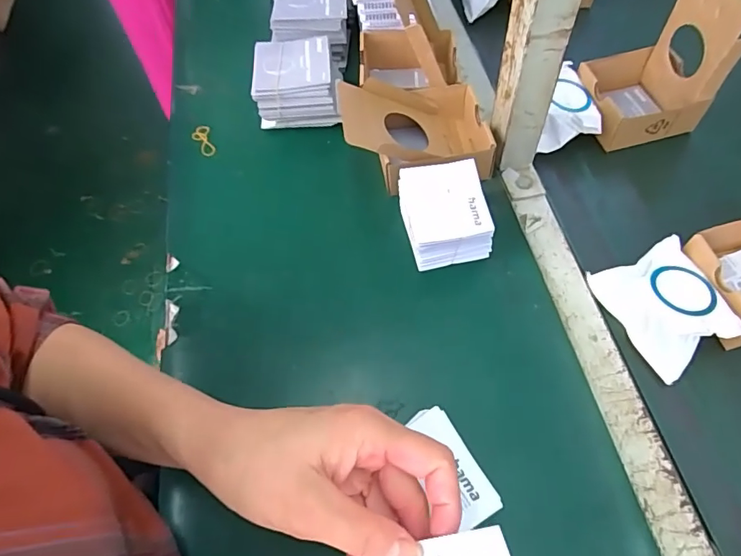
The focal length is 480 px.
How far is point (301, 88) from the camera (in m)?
0.520
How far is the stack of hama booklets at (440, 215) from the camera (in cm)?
45.4
